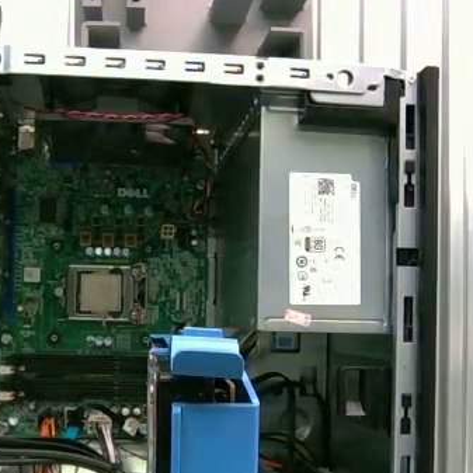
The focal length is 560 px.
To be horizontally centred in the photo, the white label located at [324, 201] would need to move left.
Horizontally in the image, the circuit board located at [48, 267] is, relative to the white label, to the left.
